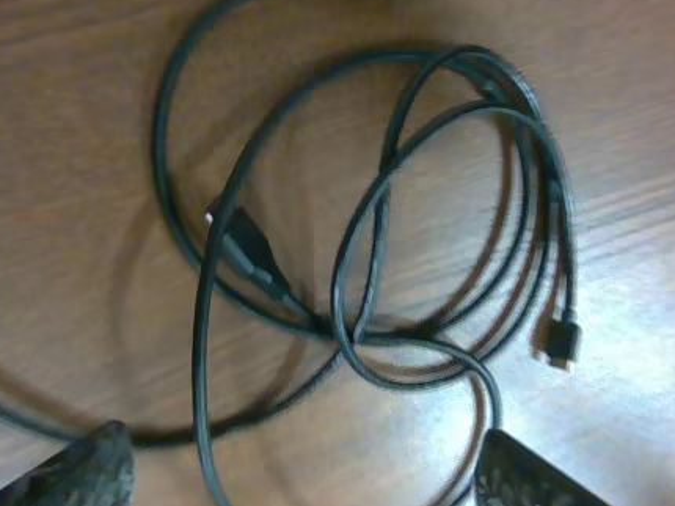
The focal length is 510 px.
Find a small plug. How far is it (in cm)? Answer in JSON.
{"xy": [248, 256], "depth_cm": 22.7}
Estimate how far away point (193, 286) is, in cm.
22.6
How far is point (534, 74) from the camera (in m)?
0.254
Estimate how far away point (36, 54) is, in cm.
19.2
